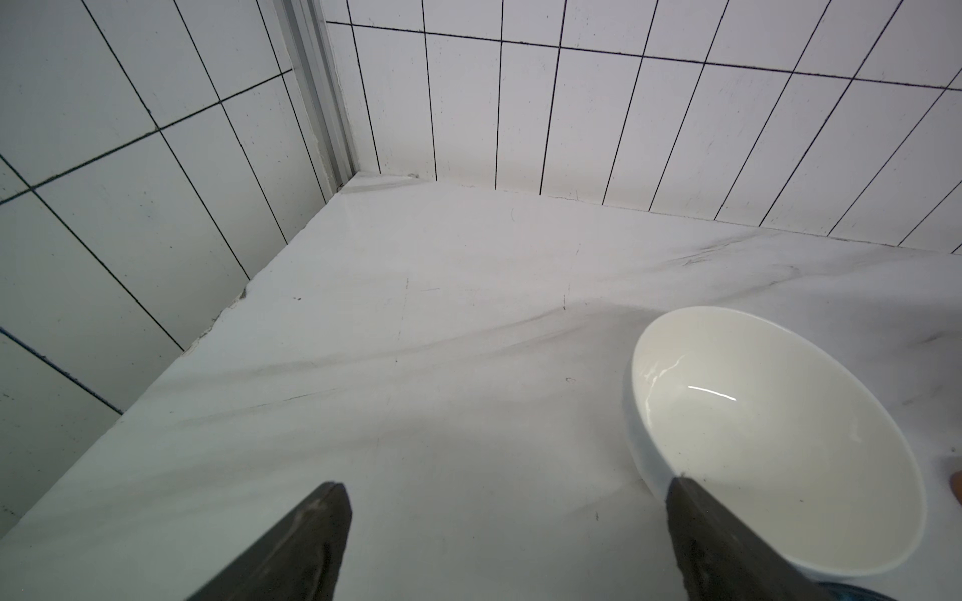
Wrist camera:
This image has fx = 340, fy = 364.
Under 10 cm from my fingertips to the white bowl at (749, 414)?
Options: Yes | No
No
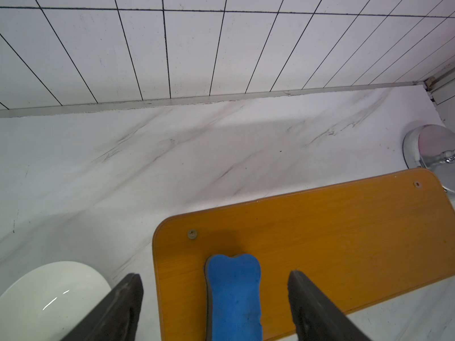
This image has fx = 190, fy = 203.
Under 2 cm from my fingertips to the blue eraser at (233, 274)?
Options: No | Yes
No
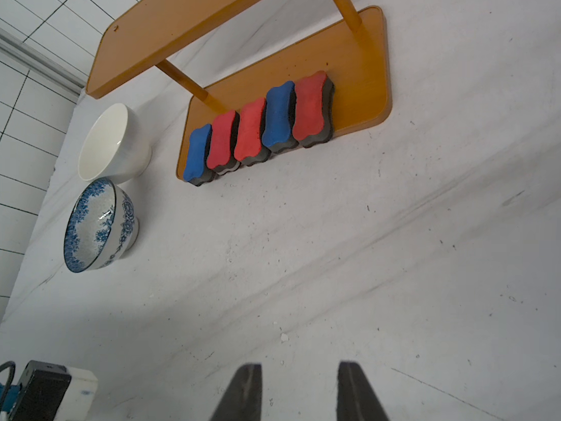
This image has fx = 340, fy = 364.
Under 70 cm from my fingertips to the blue-patterned bowl at (113, 226)?
Options: Yes | No
Yes
